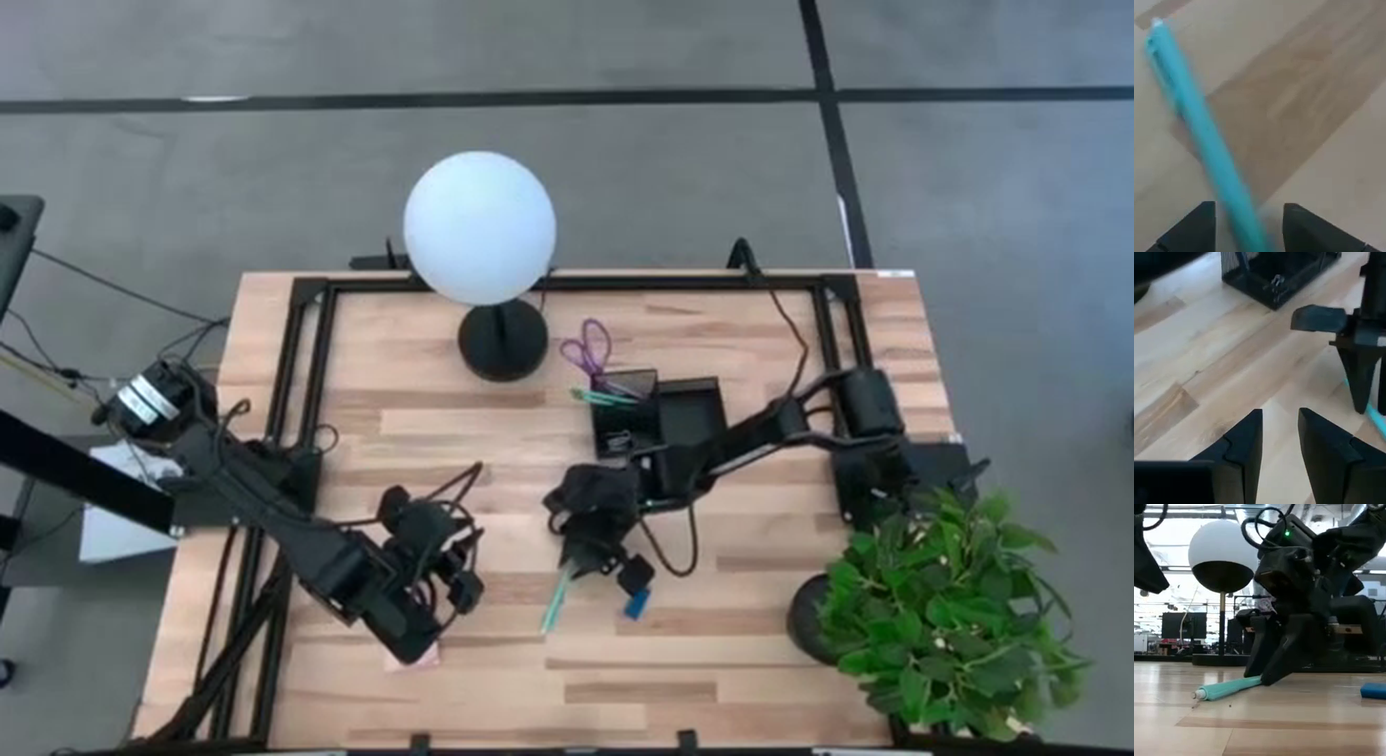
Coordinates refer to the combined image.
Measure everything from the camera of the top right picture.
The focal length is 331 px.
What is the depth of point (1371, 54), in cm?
14.9
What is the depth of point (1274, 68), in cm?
14.2
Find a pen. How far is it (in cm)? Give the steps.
Location: (1196, 105)
Endpoints: (1213, 187), (1240, 174)
Apparent span = sqrt((1240 - 1213)^2 + (187 - 174)^2) = 30 px
Real span ≈ 1.1 cm
Distance from the camera = focal length * real span / apparent span = 331 * 1.1 / 30 = 12.1 cm
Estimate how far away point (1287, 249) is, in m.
0.100
